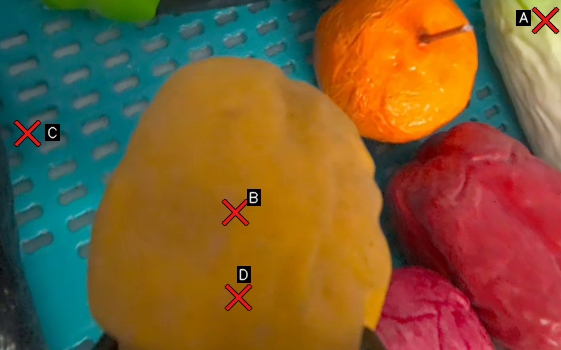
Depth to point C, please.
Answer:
The depth is 15.5 cm.
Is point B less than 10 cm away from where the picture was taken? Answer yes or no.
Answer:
yes
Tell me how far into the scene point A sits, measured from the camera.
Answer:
18.8 cm.
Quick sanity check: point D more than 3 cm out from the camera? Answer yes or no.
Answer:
yes
